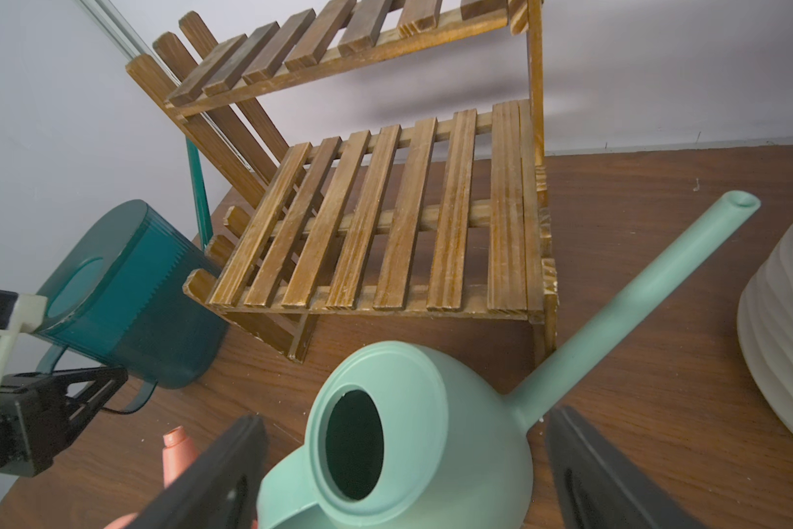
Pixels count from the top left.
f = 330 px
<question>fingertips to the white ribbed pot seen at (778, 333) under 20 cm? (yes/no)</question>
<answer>No</answer>
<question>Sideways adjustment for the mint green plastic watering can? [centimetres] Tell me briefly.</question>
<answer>Around 1.0 cm right.</answer>
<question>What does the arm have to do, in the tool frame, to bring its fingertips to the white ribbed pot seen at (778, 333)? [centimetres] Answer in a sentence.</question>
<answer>The gripper should go 25.4 cm right, 5.8 cm down and 10.7 cm forward.</answer>
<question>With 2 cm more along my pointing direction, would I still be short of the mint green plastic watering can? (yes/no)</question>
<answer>Yes</answer>
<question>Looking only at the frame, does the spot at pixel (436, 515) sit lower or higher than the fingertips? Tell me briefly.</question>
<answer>In the frame, the spot at pixel (436, 515) appears lower than the fingertips.</answer>
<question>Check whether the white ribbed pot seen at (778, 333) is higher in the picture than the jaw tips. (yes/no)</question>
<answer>Yes.</answer>
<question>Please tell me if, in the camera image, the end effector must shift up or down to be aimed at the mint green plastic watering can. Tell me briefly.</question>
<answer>Down, as the camera sees it.</answer>
